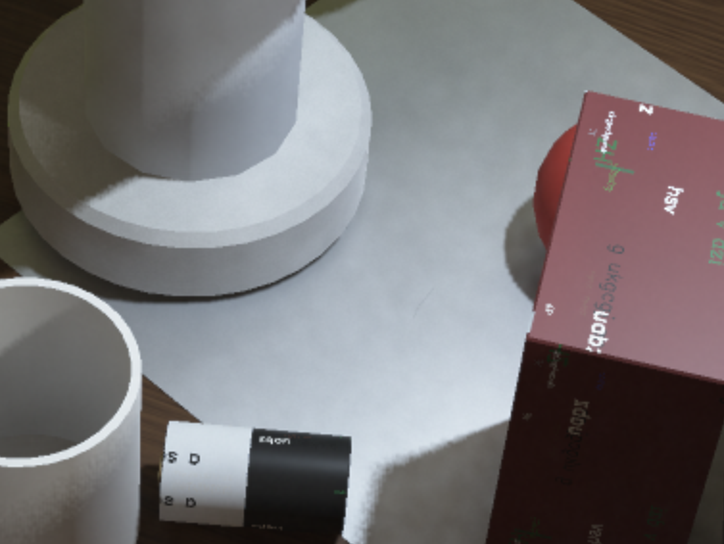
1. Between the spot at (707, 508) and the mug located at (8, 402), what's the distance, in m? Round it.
I'd say 0.24 metres.
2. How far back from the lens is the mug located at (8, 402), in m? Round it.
Depth: 0.88 metres.
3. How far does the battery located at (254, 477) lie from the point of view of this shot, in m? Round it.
Close to 0.86 metres.
